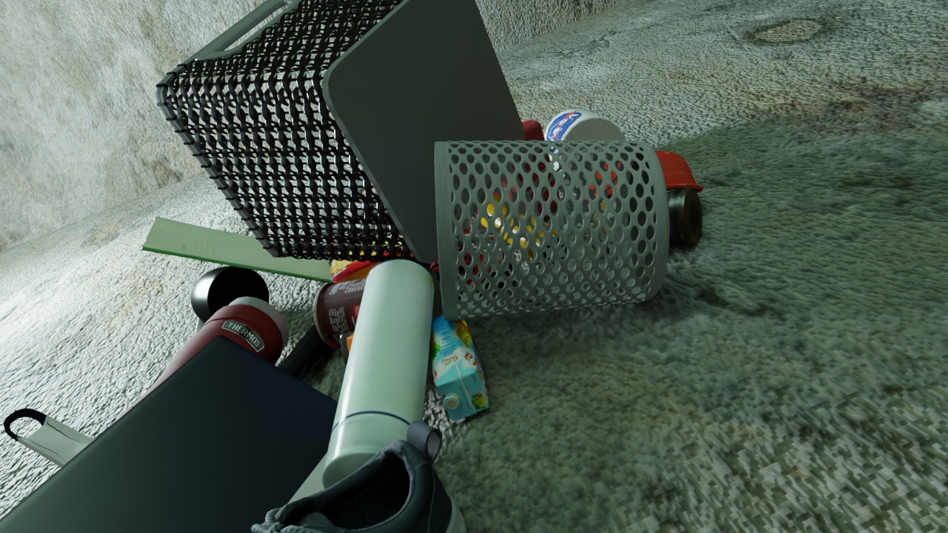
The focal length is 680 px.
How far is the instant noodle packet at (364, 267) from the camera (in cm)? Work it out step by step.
Edges: (330, 272), (410, 253)
Actual span across the view ~ 11.6 cm
Span in pixels = sqrt((410 - 330)**2 + (272 - 253)**2) = 82 px
Depth = focal length * actual span / span in pixels = 680 * 11.6 / 82 = 96.2 cm
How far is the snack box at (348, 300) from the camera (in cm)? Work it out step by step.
Edges: (314, 317), (440, 297)
Actual span across the view ~ 13.4 cm
Span in pixels = sqrt((440 - 314)**2 + (317 - 297)**2) = 128 px
Depth = focal length * actual span / span in pixels = 680 * 13.4 / 128 = 71.2 cm
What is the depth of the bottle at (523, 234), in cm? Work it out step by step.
Edges: (470, 229), (577, 229)
Actual span across the view ~ 12.4 cm
Span in pixels = 577 - 470 = 107 px
Depth = focal length * actual span / span in pixels = 680 * 12.4 / 107 = 78.8 cm
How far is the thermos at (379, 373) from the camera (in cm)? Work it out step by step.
Edges: (395, 259), (346, 476)
Actual span across the view ~ 18.0 cm
Span in pixels = sqrt((395 - 346)**2 + (476 - 259)**2) = 222 px
Depth = focal length * actual span / span in pixels = 680 * 18.0 / 222 = 55.1 cm
